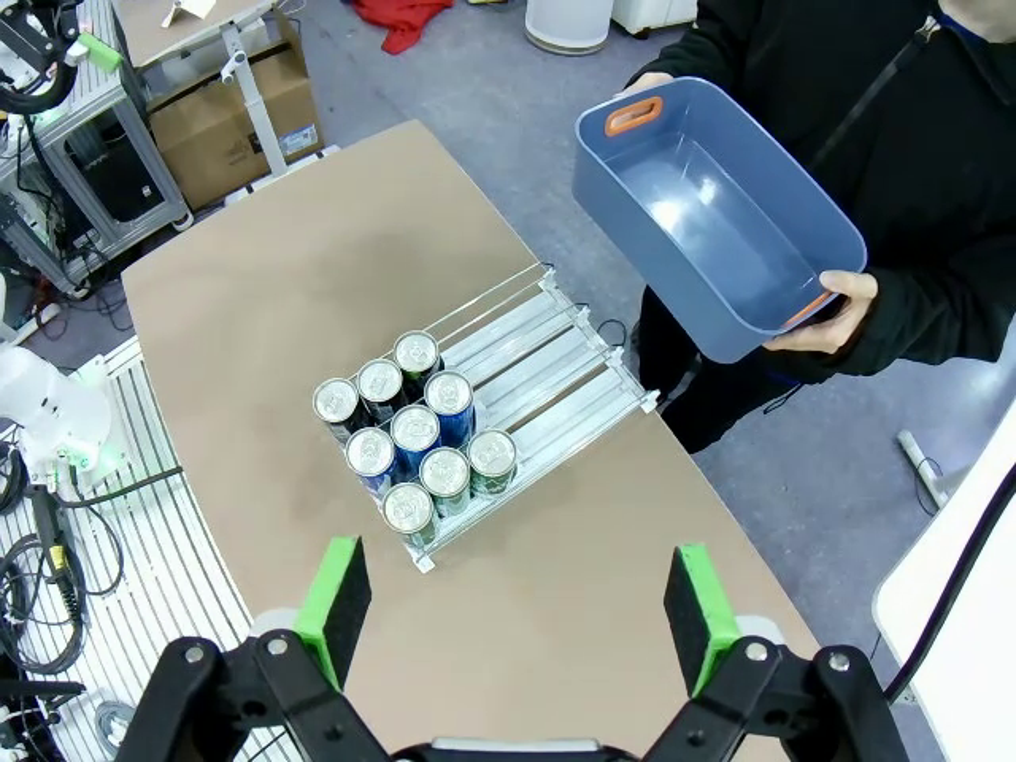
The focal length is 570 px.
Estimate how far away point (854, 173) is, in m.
0.507
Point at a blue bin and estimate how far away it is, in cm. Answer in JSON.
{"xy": [721, 221], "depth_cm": 58.6}
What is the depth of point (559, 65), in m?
2.278
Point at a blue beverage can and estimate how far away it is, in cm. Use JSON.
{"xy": [369, 448], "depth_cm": 57.5}
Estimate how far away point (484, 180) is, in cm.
200.9
